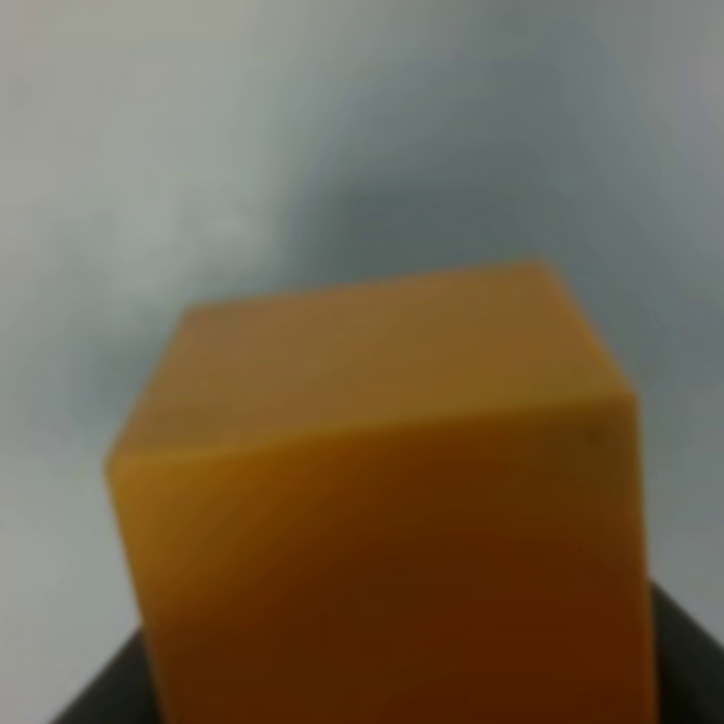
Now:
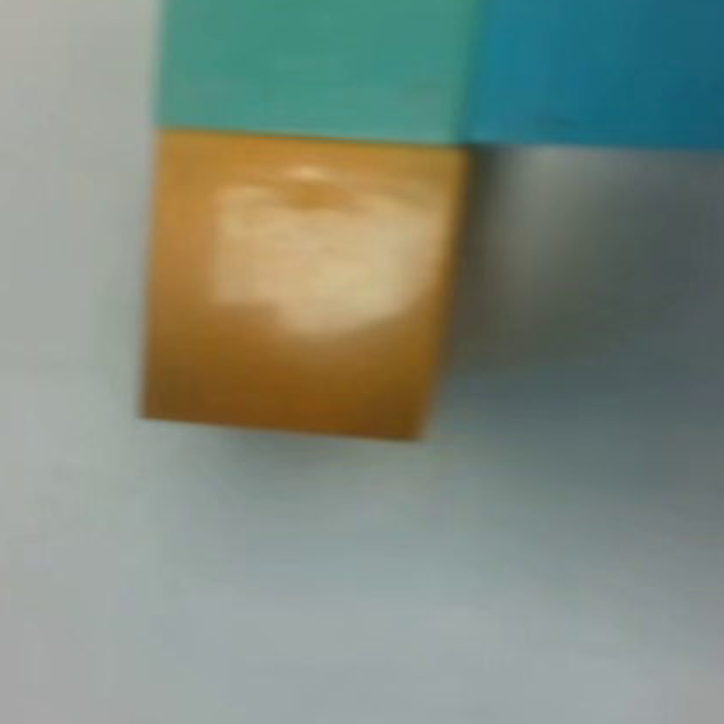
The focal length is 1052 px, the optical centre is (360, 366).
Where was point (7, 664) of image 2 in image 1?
out of view
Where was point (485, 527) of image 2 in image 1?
out of view
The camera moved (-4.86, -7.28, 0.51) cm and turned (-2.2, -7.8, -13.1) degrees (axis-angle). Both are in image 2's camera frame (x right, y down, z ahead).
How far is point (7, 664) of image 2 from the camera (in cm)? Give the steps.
Same point in image 1: out of view, so can't triangulate
Depth ≈ 19.7 cm
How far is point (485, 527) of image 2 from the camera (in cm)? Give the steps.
Same point in image 1: out of view, so can't triangulate
Depth ≈ 17.7 cm
